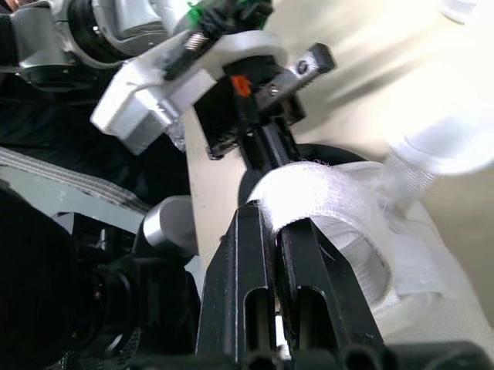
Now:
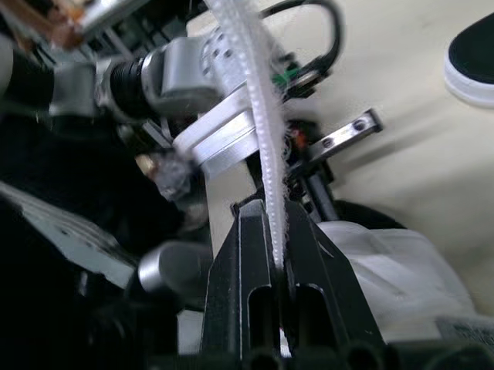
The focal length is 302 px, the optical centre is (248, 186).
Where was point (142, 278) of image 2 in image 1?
[146, 233]
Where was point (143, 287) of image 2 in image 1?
[148, 241]
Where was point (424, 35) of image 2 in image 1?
out of view
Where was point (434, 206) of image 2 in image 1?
hidden
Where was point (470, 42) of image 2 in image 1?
out of view
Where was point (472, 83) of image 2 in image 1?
out of view
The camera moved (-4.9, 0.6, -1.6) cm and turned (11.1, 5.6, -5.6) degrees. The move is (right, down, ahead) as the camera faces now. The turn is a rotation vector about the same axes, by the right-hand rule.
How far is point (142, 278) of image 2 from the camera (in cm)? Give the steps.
In image 1: (146, 233)
Lens distortion: small
Corrected for the turn = (146, 233) rotated by (-11.1, -5.6, 5.6) degrees = (98, 286)
Disparity in x = 98 − 142 = -44 px
Pixels from centre = 98 − 248 = -150 px
Depth = (focal length × move right − pixels from centre × move ahead) ÷ disparity = (302 × (-4.9) − (-150) × (-1.6)) ÷ (-44) = (-1479.8 − 240) ÷ (-44) = -1719.8 ÷ (-44) = 39.1 cm
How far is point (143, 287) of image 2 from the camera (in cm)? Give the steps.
In image 1: (148, 241)
Lens distortion: small
Corrected for the turn = (148, 241) rotated by (-11.1, -5.6, 5.6) degrees = (99, 295)
Disparity in x = 99 − 143 = -44 px
Pixels from centre = 99 − 248 = -149 px
Depth = (focal length × move right − pixels from centre × move ahead) ÷ disparity = (302 × (-4.9) − (-149) × (-1.6)) ÷ (-44) = (-1479.8 − 238.4) ÷ (-44) = -1718.2 ÷ (-44) = 39.1 cm
